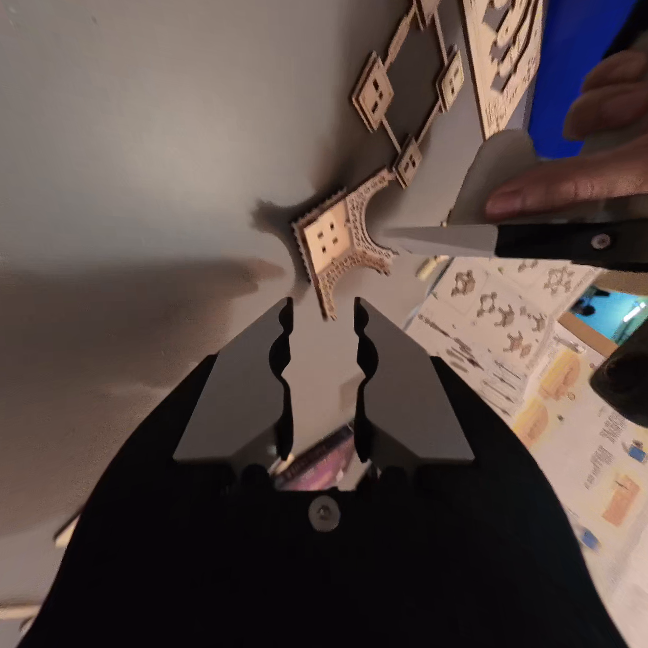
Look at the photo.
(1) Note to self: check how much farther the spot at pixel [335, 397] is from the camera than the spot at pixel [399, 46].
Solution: Around 156mm, I think.
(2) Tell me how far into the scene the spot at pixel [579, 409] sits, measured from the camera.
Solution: Maybe 355mm.
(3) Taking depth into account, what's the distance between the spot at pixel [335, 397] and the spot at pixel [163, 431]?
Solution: My estimate is 249mm.
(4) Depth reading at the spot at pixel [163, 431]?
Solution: Its depth is about 68mm.
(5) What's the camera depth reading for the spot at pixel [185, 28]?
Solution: Around 91mm.
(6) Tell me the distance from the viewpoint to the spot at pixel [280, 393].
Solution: Approximately 79mm.
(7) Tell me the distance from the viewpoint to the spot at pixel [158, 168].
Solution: Close to 103mm.
